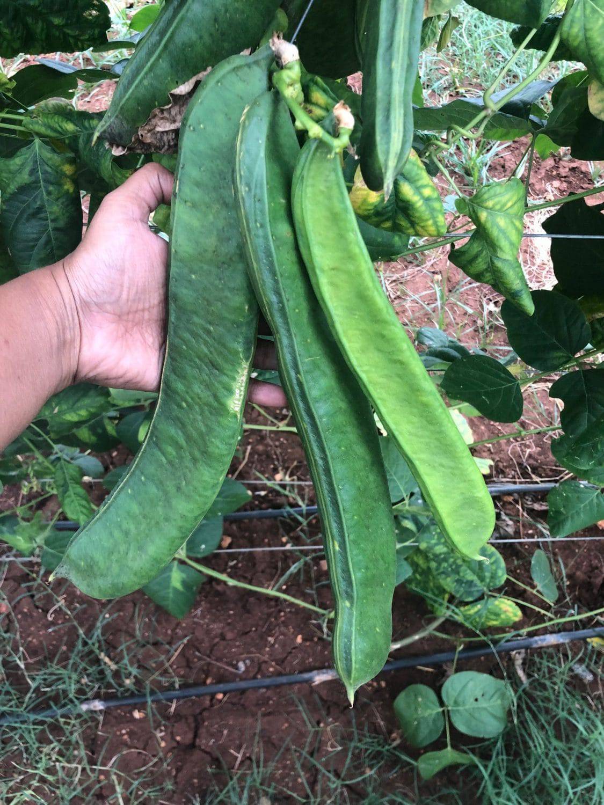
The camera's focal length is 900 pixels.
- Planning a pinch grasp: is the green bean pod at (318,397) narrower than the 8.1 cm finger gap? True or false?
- true
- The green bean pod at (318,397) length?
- approx. 30.7 cm
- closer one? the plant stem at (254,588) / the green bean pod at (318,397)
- the green bean pod
